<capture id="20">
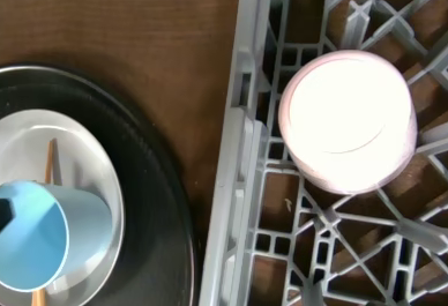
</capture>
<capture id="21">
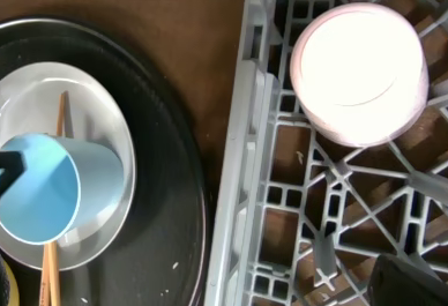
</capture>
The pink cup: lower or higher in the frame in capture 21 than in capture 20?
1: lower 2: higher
2
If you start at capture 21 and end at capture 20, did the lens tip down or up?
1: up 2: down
1
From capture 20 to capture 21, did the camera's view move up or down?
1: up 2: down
2
